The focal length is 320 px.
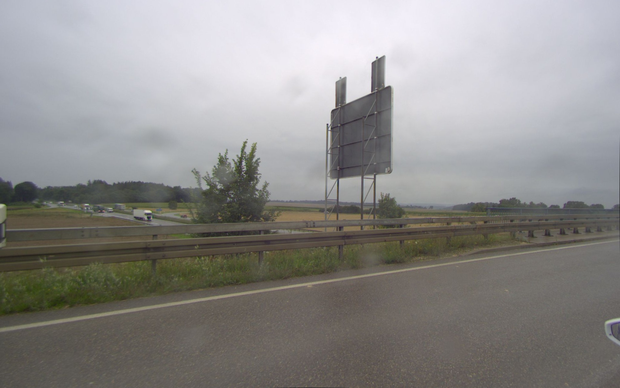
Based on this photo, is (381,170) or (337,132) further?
(337,132)

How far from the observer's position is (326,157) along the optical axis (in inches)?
448

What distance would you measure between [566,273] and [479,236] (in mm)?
4031

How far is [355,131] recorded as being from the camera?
33.6 ft

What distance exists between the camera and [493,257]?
7.94m

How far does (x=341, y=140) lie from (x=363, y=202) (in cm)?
261

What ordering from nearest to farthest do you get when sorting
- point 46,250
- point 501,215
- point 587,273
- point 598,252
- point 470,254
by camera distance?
point 46,250 < point 587,273 < point 470,254 < point 598,252 < point 501,215

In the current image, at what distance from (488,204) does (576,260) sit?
14.8 feet

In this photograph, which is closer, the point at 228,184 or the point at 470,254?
the point at 470,254

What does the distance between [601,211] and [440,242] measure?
12.7 meters

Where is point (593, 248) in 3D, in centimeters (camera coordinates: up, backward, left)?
(-152, -969, -858)

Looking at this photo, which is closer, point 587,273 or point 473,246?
point 587,273

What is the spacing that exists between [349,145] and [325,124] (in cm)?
108

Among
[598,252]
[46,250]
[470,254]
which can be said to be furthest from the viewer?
[598,252]

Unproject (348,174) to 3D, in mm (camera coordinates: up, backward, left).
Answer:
(693, -10434, -1178)

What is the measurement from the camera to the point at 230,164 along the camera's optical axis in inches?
616

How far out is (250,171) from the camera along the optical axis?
48.8ft

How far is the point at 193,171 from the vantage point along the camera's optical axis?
13.7 m

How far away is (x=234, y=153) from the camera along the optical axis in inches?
587

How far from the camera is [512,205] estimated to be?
524 inches

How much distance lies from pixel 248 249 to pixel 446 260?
4.61 m

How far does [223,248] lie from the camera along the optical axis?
574 centimetres

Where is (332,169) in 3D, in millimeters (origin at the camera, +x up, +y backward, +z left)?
(920, -11236, -700)
